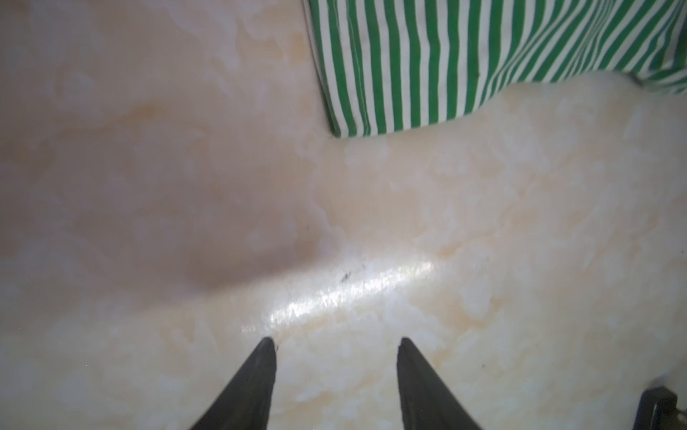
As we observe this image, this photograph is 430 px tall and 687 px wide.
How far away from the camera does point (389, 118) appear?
0.135m

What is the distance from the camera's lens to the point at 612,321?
0.202 meters

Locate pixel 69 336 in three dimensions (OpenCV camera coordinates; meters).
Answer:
(-0.132, 0.057, 0.119)

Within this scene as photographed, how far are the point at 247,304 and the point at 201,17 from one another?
0.442 ft

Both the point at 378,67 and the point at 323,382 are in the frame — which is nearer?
the point at 378,67

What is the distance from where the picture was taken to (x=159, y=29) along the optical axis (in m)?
0.108

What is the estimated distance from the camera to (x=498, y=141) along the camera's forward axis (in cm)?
15.3

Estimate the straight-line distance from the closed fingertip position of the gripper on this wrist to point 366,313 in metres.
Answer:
0.061

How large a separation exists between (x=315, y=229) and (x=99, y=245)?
105 millimetres

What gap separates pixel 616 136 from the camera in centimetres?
17.2

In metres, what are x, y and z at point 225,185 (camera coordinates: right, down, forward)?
(-0.057, -0.014, 0.124)

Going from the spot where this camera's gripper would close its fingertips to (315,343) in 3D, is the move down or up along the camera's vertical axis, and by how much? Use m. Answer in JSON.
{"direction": "down", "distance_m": 0.023}

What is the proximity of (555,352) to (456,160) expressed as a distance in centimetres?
17.5

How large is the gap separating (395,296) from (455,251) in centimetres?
4.8

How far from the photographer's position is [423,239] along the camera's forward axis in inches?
5.98

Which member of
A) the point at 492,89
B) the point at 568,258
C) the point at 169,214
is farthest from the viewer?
the point at 568,258

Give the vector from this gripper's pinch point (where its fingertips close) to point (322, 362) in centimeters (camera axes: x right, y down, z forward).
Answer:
(-0.8, 3.6, 5.6)

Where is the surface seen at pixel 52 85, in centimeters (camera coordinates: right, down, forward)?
(-12.3, -5.2, 10.4)

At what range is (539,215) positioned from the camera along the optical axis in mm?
168

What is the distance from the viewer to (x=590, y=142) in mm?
168

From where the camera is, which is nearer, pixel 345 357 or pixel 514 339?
pixel 345 357

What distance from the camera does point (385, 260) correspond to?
149mm

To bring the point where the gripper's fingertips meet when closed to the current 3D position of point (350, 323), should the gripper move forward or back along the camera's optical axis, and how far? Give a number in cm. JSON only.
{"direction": "forward", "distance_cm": 5.6}

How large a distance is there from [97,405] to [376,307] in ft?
0.520

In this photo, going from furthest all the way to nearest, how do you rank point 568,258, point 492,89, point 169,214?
point 568,258, point 492,89, point 169,214

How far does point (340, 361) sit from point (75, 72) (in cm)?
19.2

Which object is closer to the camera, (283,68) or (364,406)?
(283,68)
